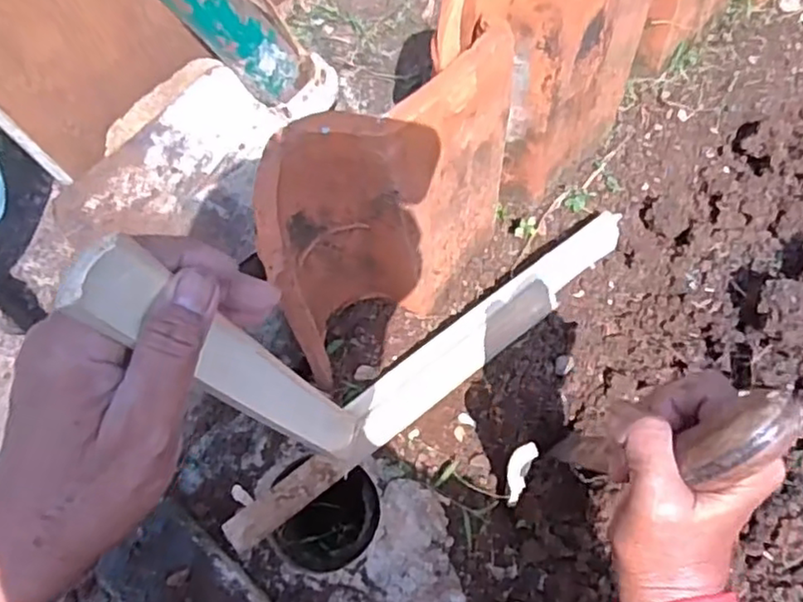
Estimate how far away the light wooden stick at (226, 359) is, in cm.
36.3
